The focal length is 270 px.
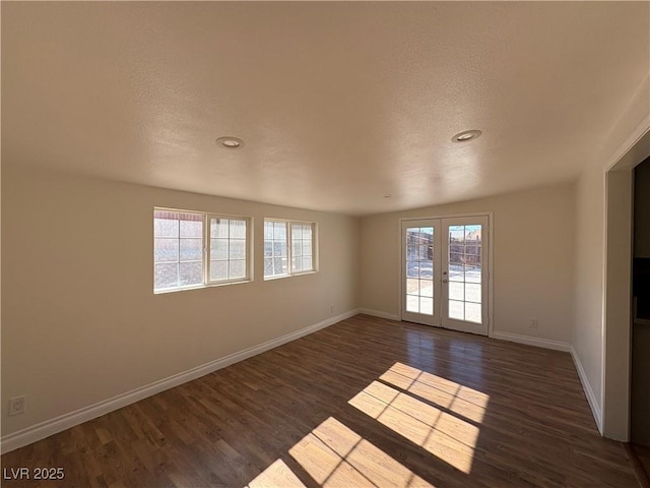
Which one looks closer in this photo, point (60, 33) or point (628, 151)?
point (60, 33)

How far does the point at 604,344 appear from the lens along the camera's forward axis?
207cm

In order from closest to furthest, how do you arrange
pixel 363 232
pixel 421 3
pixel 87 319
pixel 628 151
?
pixel 421 3
pixel 628 151
pixel 87 319
pixel 363 232

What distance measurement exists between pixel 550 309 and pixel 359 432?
3453mm

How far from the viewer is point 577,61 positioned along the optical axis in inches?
44.7

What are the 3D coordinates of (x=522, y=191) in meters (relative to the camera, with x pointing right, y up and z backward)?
(2.95, 0.78, -4.11)

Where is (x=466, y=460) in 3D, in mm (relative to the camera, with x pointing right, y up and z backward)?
(991, -1510, -1922)

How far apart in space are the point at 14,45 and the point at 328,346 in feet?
13.2

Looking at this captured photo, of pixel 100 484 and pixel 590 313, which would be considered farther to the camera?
pixel 590 313

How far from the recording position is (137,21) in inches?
33.4

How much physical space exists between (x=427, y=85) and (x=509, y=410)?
282cm

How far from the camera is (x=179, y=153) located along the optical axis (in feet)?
6.40

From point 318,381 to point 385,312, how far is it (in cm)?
291

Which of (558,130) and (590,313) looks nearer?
(558,130)

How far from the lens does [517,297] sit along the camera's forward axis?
417cm

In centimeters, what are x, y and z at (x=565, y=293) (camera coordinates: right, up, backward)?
(333, -68, -381)

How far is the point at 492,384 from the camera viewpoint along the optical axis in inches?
116

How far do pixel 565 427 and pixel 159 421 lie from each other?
3.39 m

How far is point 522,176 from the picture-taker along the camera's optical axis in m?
3.17

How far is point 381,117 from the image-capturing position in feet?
5.06

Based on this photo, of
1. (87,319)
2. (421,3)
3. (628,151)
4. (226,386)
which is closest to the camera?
(421,3)

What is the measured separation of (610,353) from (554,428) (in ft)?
2.50

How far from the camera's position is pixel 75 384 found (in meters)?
2.36
